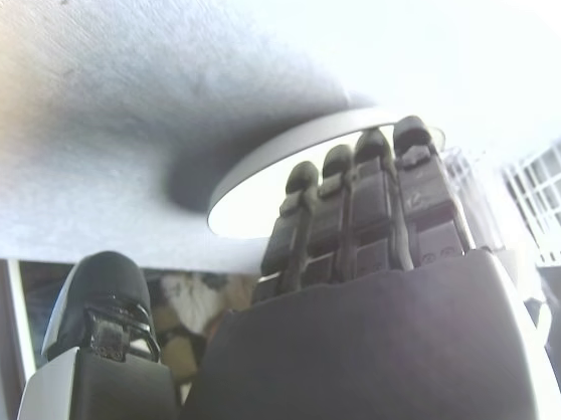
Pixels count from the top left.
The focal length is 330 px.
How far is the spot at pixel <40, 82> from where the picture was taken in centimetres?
12.9 centimeters
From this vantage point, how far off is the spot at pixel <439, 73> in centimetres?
21.2 centimeters
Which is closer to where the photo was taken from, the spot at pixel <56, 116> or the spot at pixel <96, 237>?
the spot at pixel <56, 116>
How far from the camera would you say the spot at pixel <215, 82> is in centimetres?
15.8 centimeters
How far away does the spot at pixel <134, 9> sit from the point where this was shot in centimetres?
11.5 centimeters
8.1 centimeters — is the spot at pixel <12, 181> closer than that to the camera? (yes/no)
no
